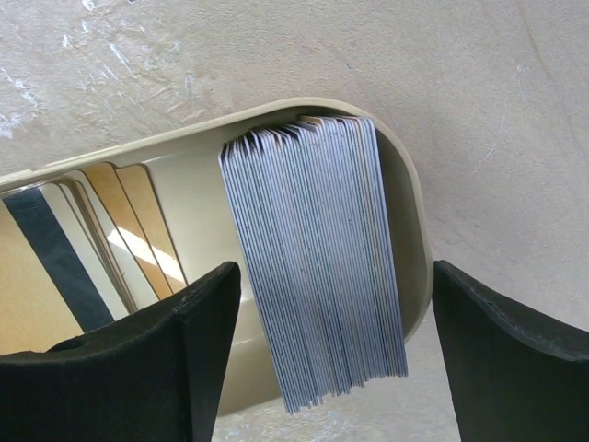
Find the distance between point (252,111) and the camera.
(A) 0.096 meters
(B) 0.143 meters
B

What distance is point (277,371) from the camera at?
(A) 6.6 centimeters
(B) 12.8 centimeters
B

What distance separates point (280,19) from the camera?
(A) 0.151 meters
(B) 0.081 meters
A

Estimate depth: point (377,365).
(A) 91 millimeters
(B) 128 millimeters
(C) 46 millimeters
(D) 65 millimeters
B

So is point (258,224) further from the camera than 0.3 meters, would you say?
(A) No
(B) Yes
A

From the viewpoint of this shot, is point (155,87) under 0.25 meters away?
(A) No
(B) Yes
B

